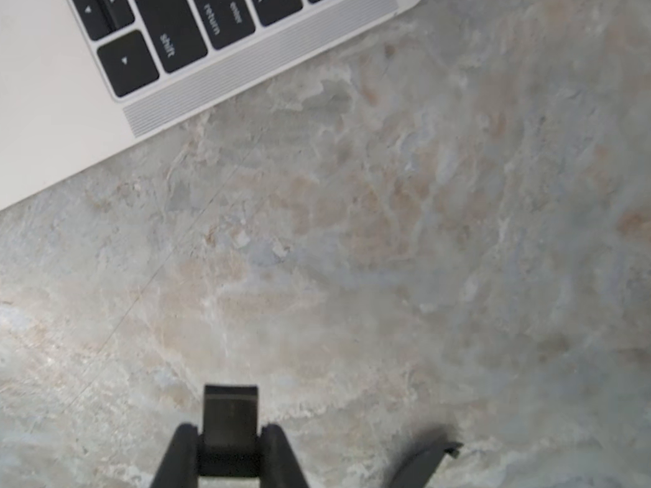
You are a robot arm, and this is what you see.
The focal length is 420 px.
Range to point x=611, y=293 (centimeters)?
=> about 23.3 centimeters
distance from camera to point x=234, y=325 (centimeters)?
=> about 17.1 centimeters
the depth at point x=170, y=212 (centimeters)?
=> about 15.2 centimeters
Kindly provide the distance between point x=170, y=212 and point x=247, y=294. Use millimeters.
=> about 45 millimeters
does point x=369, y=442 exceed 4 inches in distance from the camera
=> yes
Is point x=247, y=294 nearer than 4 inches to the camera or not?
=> no
